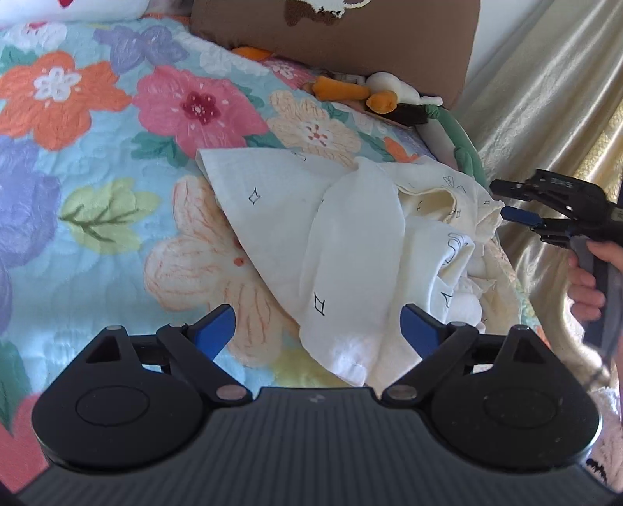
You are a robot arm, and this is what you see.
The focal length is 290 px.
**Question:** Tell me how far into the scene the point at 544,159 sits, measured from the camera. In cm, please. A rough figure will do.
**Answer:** Roughly 68 centimetres.

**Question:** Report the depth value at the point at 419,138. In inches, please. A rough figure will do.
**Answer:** Roughly 26 inches.

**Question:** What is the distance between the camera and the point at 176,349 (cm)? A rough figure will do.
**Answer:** Roughly 8 centimetres.

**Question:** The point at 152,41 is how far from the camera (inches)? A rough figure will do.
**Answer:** Roughly 11 inches.

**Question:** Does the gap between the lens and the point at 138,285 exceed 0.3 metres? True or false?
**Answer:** False.

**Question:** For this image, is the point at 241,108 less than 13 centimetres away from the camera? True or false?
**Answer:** False.

